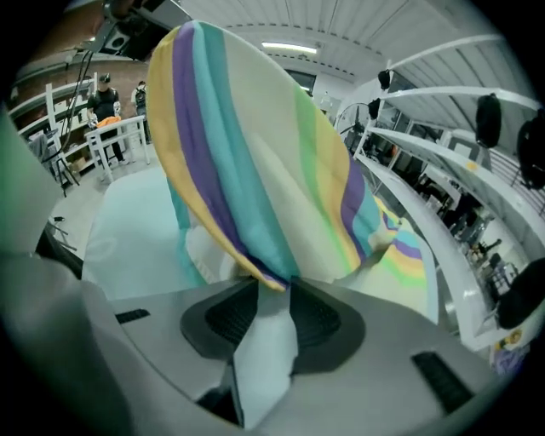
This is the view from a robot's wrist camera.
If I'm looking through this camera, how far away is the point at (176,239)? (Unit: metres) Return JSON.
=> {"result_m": 0.130}
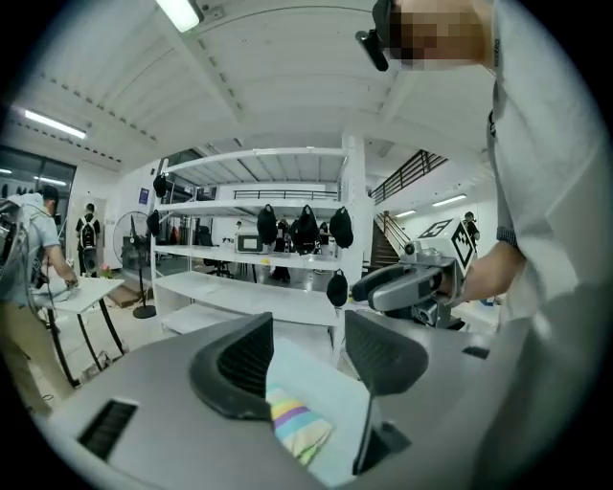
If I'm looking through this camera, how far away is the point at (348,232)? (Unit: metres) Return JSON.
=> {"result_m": 0.874}
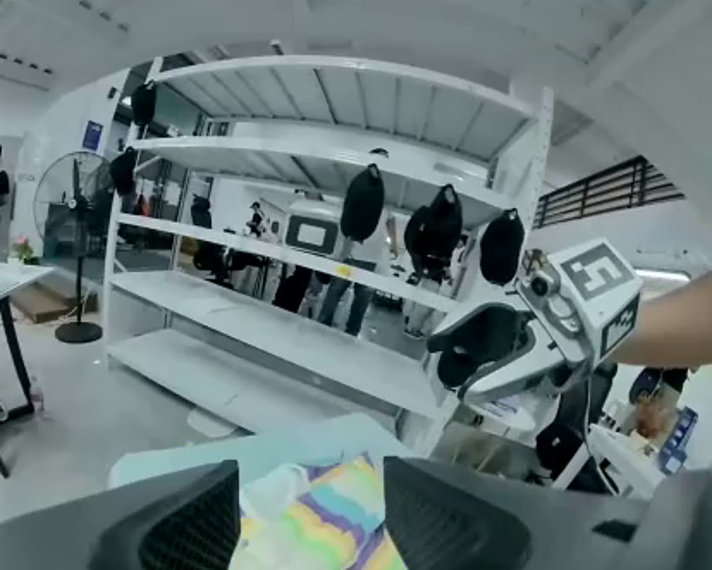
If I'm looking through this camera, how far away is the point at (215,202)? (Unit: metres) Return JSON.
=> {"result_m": 5.869}
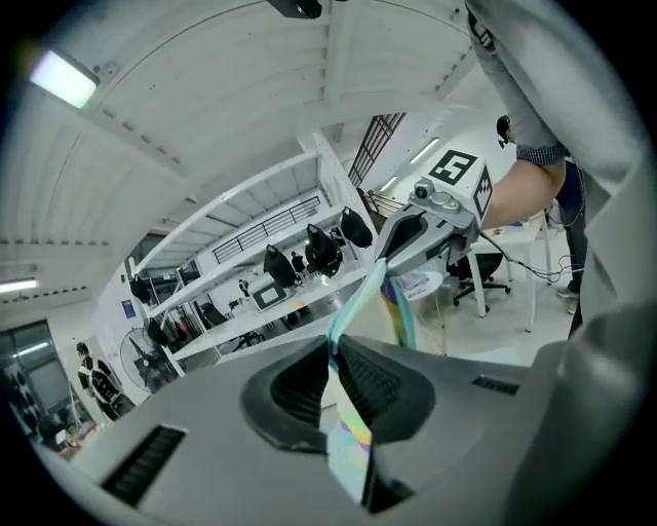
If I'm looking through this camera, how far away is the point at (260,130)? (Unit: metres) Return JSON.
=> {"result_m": 1.293}
